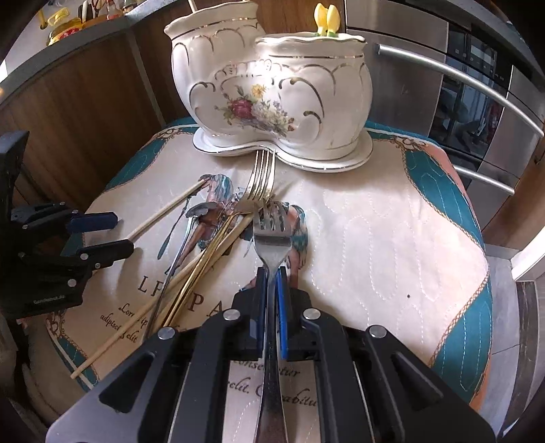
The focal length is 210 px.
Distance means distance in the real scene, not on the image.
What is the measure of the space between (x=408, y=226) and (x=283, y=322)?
0.406ft

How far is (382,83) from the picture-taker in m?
0.291

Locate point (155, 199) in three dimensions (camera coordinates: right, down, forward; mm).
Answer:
(-116, -24, 191)

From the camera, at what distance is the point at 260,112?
144 mm

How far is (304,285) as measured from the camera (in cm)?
12.3

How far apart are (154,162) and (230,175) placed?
120 mm

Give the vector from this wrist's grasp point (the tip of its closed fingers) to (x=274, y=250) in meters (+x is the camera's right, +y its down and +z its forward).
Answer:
(0.002, -0.020, -0.002)

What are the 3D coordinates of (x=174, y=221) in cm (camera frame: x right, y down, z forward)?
(-8.3, -0.2, 17.0)

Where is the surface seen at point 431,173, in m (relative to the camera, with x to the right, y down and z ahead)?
(0.166, -0.051, 0.164)

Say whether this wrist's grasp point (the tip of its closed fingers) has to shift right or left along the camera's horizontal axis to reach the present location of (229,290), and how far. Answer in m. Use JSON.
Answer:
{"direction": "left", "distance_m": 0.027}

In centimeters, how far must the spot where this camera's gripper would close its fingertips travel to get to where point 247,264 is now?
2.1

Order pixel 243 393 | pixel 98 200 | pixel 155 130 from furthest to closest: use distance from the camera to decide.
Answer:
pixel 155 130
pixel 98 200
pixel 243 393

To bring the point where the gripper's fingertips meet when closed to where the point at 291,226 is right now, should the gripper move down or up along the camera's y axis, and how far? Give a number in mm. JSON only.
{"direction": "up", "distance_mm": 35}

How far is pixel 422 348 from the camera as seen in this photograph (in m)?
0.082

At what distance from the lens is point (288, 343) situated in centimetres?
6.9

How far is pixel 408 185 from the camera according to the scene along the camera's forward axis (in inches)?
6.22

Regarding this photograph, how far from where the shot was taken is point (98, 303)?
12.6 centimetres

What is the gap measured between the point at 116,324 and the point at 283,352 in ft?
0.449

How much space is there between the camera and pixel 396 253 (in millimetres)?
125

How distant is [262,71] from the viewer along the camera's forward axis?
11.7cm

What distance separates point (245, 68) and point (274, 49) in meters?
0.032

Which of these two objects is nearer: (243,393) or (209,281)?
(243,393)

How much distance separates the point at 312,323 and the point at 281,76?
0.137 metres

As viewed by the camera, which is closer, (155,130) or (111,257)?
(111,257)

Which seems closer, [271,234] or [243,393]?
[243,393]

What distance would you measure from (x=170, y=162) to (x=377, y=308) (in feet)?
0.827

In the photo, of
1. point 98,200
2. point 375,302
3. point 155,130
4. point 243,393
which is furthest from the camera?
point 155,130
